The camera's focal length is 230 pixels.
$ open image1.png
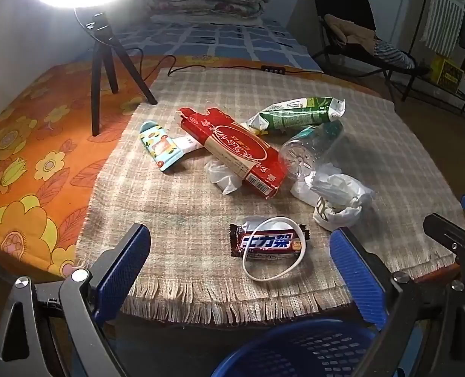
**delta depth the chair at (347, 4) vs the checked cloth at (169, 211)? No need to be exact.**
~913 millimeters.

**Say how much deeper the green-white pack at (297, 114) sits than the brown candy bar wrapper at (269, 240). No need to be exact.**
~64 millimeters.

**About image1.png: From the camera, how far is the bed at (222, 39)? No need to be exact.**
~862 millimeters.

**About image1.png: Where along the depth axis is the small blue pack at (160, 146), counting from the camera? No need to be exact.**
~311 millimeters.

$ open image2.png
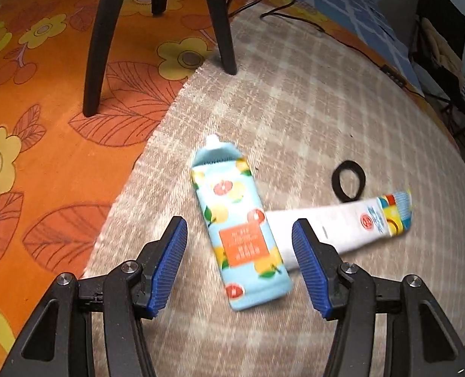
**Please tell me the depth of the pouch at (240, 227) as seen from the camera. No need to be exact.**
~135 millimeters.

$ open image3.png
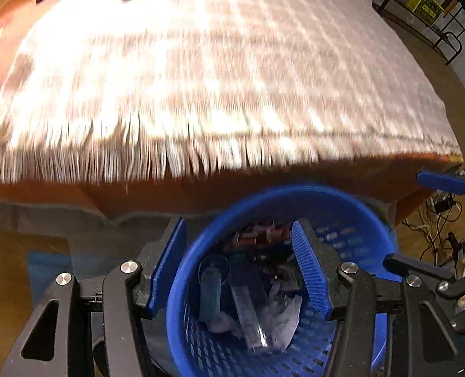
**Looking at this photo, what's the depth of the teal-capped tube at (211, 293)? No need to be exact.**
~378 millimeters.

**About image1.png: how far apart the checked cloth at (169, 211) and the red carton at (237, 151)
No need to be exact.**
~105 millimeters.

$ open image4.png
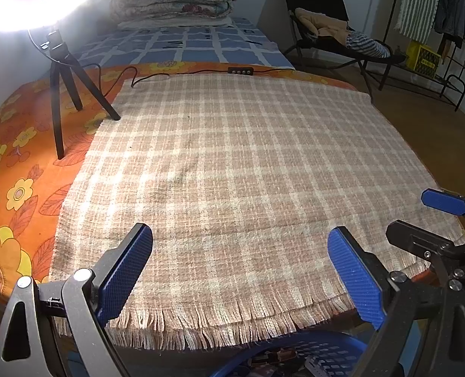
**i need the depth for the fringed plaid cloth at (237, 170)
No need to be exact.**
~323 millimeters.

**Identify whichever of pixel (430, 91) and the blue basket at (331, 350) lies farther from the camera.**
Pixel (430, 91).

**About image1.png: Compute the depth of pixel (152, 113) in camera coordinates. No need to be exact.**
~383 millimeters.

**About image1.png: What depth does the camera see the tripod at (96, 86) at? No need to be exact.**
~309 millimeters.

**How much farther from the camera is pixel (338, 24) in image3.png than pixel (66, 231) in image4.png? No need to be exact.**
35 millimeters.

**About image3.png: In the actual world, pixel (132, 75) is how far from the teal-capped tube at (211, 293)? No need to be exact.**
~356 millimeters.

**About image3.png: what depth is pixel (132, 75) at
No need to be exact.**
~147 millimeters.

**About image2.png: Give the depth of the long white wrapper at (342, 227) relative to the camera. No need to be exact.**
~157 millimeters.

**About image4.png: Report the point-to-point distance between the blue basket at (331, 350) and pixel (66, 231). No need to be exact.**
~391 millimeters.

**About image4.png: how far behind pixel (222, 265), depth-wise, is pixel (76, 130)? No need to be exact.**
~128 millimeters.

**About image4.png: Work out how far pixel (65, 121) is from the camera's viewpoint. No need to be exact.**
~377 millimeters.

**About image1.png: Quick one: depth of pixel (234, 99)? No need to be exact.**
~439 millimeters.

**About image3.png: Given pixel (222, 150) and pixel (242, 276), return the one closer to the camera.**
Pixel (222, 150).

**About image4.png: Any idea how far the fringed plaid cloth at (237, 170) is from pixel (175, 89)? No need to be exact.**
~267 millimeters.

